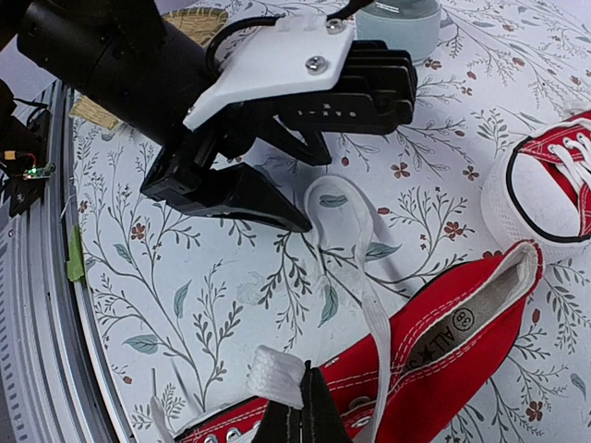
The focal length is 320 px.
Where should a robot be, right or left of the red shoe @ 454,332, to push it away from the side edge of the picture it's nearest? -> Right
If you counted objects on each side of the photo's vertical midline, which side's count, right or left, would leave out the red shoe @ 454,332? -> Left
